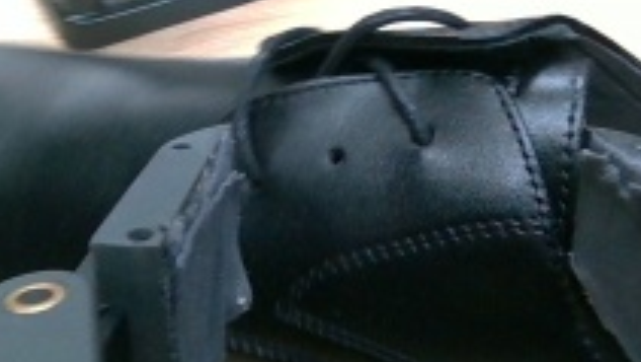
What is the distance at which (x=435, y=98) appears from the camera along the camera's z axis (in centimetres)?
12.7

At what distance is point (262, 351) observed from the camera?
0.13 meters

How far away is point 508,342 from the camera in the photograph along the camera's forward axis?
0.389ft

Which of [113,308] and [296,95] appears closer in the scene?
[113,308]

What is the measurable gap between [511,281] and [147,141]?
3.49 inches

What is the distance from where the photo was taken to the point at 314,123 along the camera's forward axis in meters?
0.13

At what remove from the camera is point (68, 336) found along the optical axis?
0.06 meters

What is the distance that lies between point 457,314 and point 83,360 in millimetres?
81

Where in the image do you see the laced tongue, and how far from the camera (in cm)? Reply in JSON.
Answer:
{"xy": [396, 159], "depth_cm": 12.5}

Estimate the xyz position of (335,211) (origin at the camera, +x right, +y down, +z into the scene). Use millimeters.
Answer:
(3, 6, 132)

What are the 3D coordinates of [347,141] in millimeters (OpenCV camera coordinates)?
(6, -8, 130)

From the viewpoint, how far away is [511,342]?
0.388 feet

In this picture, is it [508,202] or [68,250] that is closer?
[508,202]

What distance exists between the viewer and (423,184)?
0.12 m

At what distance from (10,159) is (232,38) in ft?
0.42

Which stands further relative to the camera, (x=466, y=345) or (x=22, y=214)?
(x=22, y=214)

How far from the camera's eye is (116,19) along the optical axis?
0.854ft
